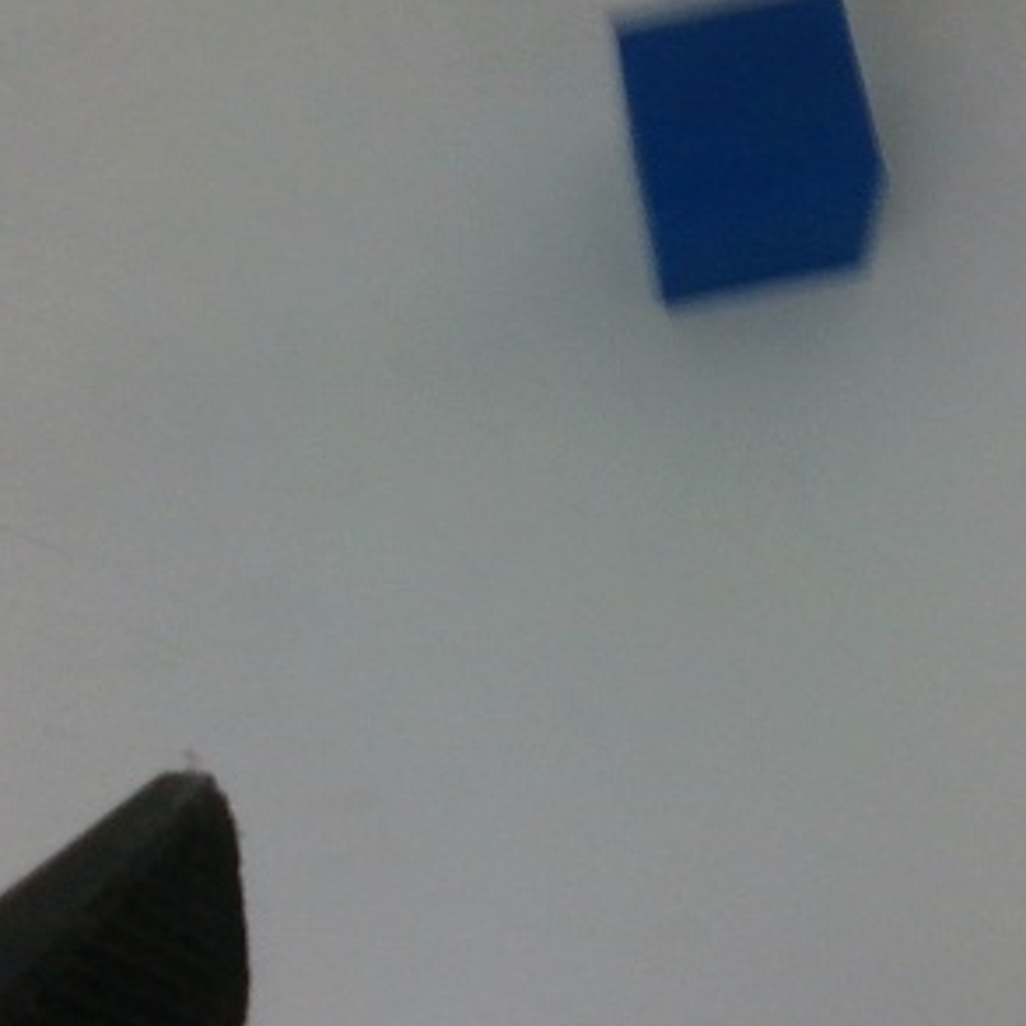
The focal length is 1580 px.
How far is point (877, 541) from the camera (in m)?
0.349
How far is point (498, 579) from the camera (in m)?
0.353
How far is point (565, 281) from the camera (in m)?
0.374
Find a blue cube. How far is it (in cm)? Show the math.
Pixel: (747, 96)
Opposite edges: (724, 3), (780, 278)
Size in pixels = sqrt((780 - 724)**2 + (278 - 3)**2) = 281 px
Actual size ~ 6.2 cm
Depth = focal length * actual size / size in pixels = 1580 * 6.2 / 281 = 34.9 cm
